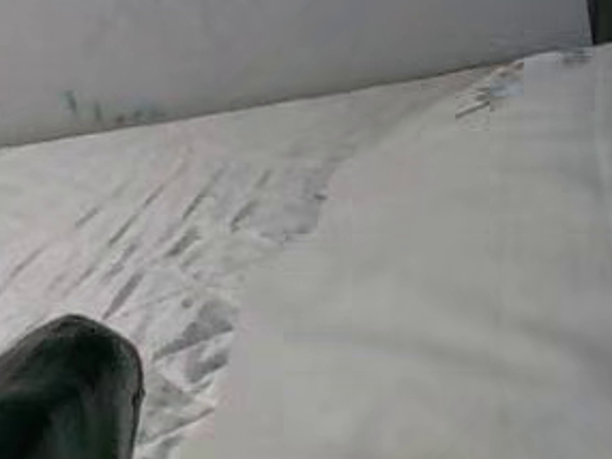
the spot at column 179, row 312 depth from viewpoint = 70.1 cm
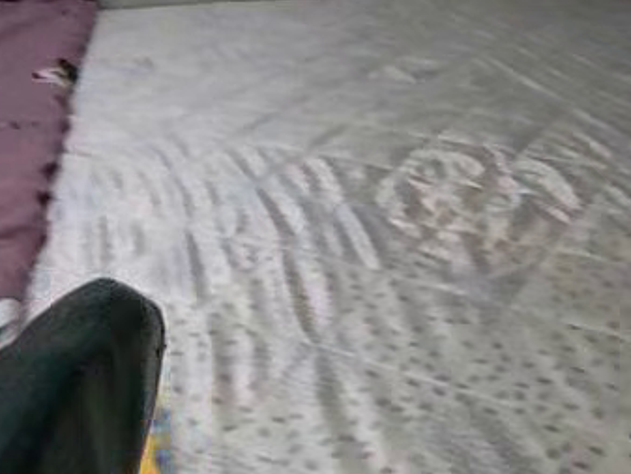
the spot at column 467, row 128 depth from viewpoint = 84.3 cm
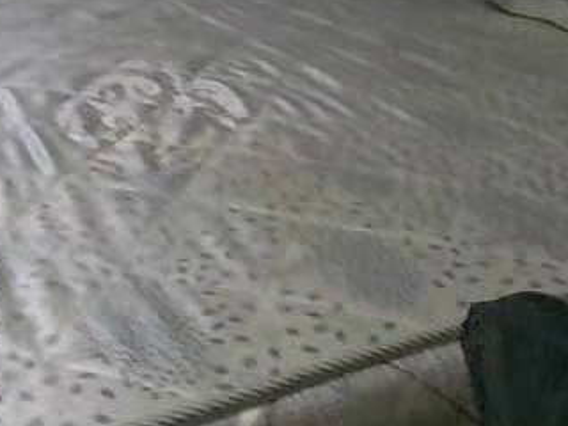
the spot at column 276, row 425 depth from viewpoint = 35.4 cm
